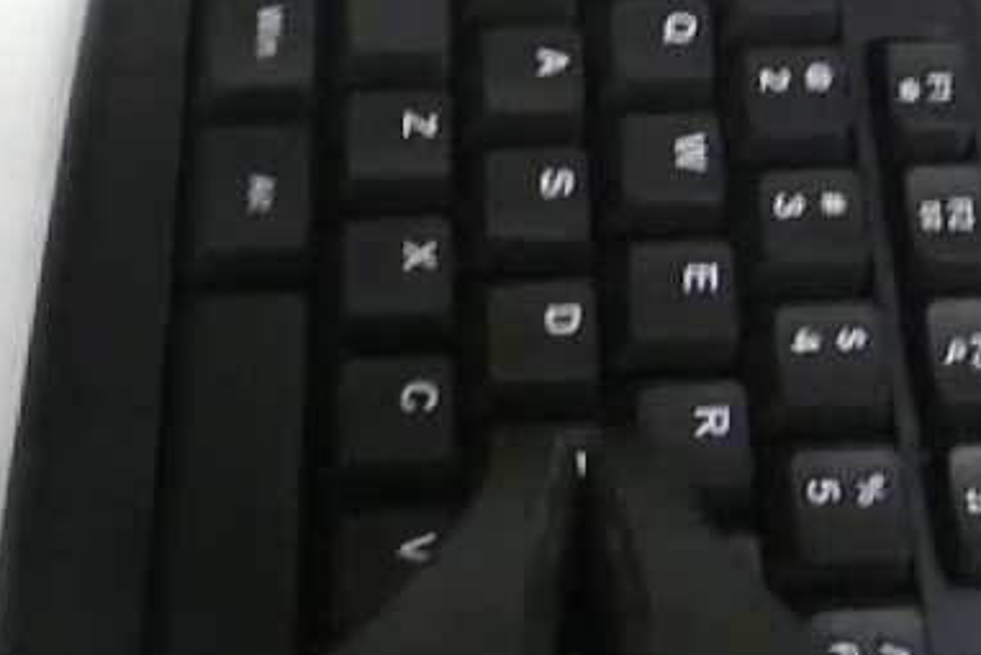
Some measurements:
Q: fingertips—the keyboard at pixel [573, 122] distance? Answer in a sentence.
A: The Euclidean distance from the gripper fingertips to the keyboard at pixel [573, 122] is 77 millimetres.
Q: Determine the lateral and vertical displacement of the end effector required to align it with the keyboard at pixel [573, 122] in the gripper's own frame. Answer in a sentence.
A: The in-plane displacement from the gripper axis to the keyboard at pixel [573, 122] amounts to 1 millimetre to the right and 25 millimetres up.
